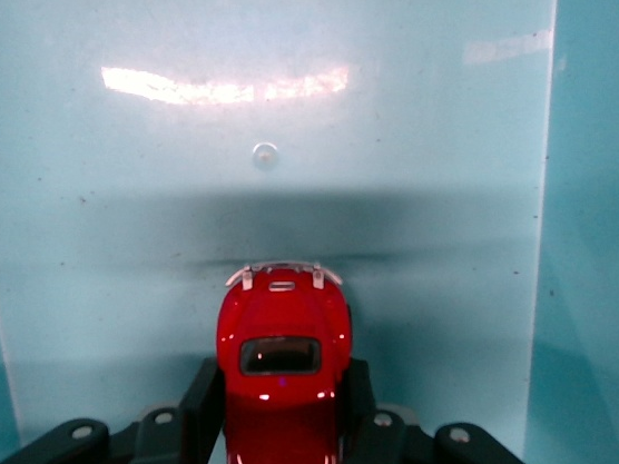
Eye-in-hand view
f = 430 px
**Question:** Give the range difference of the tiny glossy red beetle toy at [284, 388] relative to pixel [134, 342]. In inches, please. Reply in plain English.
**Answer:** -1.8 inches.

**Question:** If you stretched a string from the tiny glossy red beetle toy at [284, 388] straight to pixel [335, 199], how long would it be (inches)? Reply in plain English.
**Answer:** approx 2.9 inches

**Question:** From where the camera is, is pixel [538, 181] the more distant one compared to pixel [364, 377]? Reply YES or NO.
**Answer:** YES

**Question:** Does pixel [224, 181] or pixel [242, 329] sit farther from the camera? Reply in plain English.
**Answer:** Pixel [224, 181] sits farther back.

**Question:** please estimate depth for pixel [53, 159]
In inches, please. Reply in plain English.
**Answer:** Pixel [53, 159] sits about 6.2 inches away.

